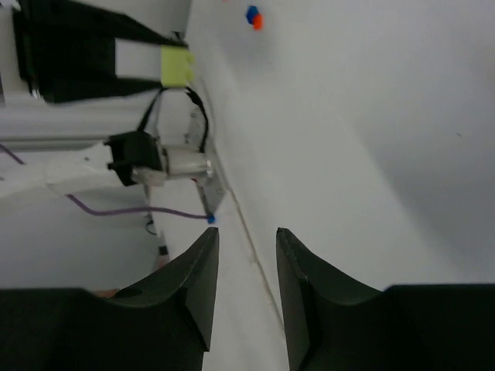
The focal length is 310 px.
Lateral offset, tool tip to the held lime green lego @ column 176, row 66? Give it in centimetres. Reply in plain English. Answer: Just about 6 centimetres left.
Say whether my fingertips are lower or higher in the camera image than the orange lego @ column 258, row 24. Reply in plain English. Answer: In the camera image, the fingertips appear lower than the orange lego @ column 258, row 24.
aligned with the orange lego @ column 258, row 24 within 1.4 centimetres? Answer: No.
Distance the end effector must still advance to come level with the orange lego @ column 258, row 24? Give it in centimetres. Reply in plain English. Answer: Approximately 33 centimetres.
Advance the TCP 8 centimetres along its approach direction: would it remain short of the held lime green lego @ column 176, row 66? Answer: Yes.
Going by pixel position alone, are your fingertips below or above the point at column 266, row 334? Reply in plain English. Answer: In the picture, the fingertips are above the point at column 266, row 334.
